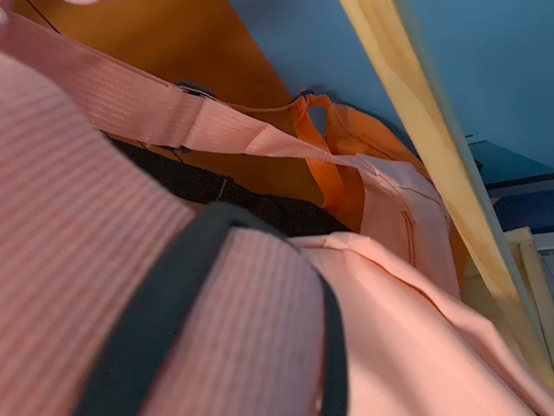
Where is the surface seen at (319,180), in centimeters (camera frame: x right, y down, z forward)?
(4.2, -2.5, 42.5)

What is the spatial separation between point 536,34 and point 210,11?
0.952 feet

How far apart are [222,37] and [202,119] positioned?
18.0 centimetres

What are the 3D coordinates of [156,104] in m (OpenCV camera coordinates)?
(-0.069, -0.058, 0.270)

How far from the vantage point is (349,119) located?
1.456 ft

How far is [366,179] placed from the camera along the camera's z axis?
0.42 meters

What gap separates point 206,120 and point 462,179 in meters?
0.17

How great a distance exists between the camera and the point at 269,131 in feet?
1.03

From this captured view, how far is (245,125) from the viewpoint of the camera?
305 millimetres

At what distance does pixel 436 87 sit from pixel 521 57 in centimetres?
25.8

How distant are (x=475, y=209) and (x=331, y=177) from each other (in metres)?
0.22

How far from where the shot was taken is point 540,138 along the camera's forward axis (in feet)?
1.39

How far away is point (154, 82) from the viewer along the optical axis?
26.4 cm

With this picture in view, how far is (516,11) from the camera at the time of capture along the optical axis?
1.111 feet

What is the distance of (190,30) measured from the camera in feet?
1.46

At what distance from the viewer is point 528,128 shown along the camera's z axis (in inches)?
16.54

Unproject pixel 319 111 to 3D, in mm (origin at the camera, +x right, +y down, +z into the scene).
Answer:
(45, -93, 453)
